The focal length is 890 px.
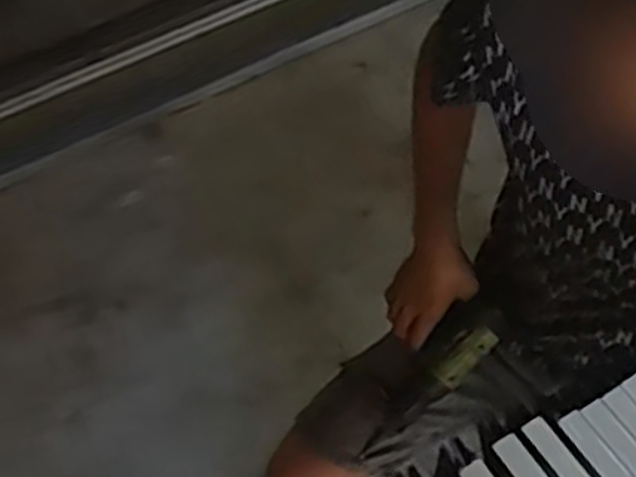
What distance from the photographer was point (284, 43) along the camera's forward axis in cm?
246.2

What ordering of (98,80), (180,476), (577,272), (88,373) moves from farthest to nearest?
(98,80) → (88,373) → (180,476) → (577,272)

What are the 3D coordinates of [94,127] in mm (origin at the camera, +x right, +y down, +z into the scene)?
(-549, -275, 2298)

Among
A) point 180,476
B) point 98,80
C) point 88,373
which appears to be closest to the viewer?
point 180,476

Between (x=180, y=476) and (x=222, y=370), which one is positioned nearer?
(x=180, y=476)

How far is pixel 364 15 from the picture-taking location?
2.552m

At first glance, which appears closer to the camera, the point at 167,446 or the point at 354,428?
the point at 354,428

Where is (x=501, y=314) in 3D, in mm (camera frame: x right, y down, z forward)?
(225, 93, 1073)

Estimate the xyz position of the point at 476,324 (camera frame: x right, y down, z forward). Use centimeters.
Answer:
(19.4, 10.6, 107.9)

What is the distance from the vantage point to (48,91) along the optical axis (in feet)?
7.763

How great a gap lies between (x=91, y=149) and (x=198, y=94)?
0.316m

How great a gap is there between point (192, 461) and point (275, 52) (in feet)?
3.913

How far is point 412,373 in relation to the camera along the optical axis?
3.651 ft

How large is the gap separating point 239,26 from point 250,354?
1.115 meters

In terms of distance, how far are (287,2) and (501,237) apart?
5.770 feet

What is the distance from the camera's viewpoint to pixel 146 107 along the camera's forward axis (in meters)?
2.401

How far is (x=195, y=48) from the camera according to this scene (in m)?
2.484

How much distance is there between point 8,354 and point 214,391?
43.1 cm

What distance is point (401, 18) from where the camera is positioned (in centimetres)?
254.6

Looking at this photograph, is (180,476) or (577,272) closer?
(577,272)

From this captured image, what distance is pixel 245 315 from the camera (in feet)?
6.433

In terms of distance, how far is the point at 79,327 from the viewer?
191.9 cm

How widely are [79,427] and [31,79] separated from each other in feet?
3.336
